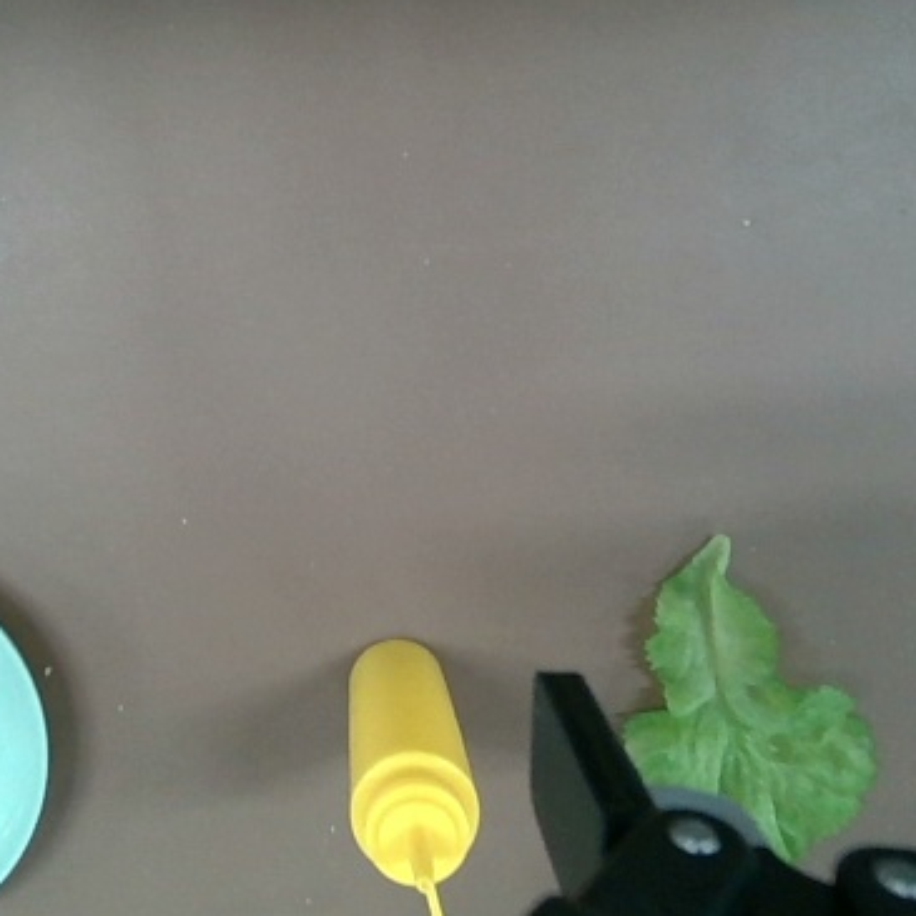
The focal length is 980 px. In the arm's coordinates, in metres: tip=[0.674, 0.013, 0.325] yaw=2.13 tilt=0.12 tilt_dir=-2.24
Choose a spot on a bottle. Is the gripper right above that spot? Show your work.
Bottle: pixel (410, 759)
Going straight down, the gripper lands at: (318, 456)
Offset right in the picture ≈ 0.037 m
Offset up in the picture ≈ -0.097 m
Picture right, in the arm's axes = (cos(yaw), sin(yaw)) = (cos(2.13), sin(2.13)) = (-0.531, 0.848)
Picture up, in the arm's axes = (-sin(yaw), cos(yaw)) = (-0.848, -0.531)
Move = offset right × picture right + offset up × picture up = 0.037 × (-0.531, 0.848) + (-0.097) × (-0.848, -0.531) = (0.063, 0.083) m
Target = tip + move = (0.674, 0.013) + (0.063, 0.083) = (0.737, 0.096) m
Length of the move = √(0.063² + 0.083²) = 0.104 m
Lined up (within 0.02 m)? 0.104 ≥ 0.02, so no
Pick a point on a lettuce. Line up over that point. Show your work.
Lettuce: pixel (746, 701)
Going straight down, the gripper lands at: (318, 456)
Offset right in the picture ≈ 0.210 m
Offset up in the picture ≈ -0.123 m
Picture right, in the arm's axes = (cos(yaw), sin(yaw)) = (cos(2.13), sin(2.13)) = (-0.531, 0.848)
Picture up, in the arm's axes = (-sin(yaw), cos(yaw)) = (-0.848, -0.531)
Move = offset right × picture right + offset up × picture up = 0.210 × (-0.531, 0.848) + (-0.123) × (-0.848, -0.531) = (-0.007, 0.243) m
Target = tip + move = (0.674, 0.013) + (-0.007, 0.243) = (0.667, 0.256) m
Length of the move = √((-0.007)² + 0.243²) = 0.243 m
Lined up already (within 0.02 m)? 0.243 ≥ 0.02, so no
